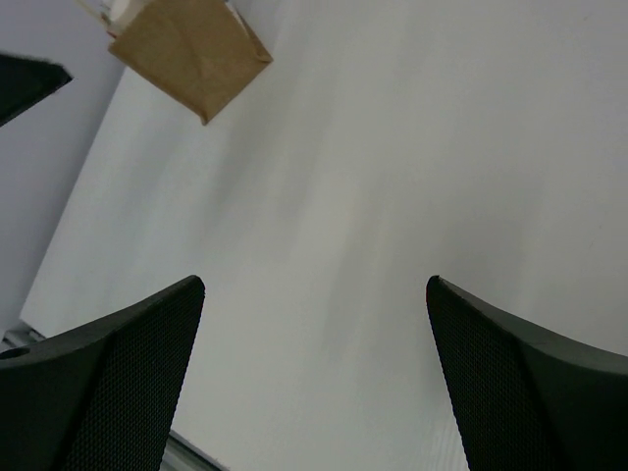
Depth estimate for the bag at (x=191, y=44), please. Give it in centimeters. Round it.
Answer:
Around 48 cm.
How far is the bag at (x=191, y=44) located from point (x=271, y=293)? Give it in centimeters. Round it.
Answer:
They're about 33 cm apart.
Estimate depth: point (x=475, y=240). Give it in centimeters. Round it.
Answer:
32 cm or so.
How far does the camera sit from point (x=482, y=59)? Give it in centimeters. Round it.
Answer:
I'd say 37 cm.
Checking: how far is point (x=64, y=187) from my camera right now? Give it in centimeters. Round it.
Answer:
73 cm or so.
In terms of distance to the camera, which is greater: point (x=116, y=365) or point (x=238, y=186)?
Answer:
My answer is point (x=238, y=186).
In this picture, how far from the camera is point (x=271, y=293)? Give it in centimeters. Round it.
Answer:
42 cm from the camera.
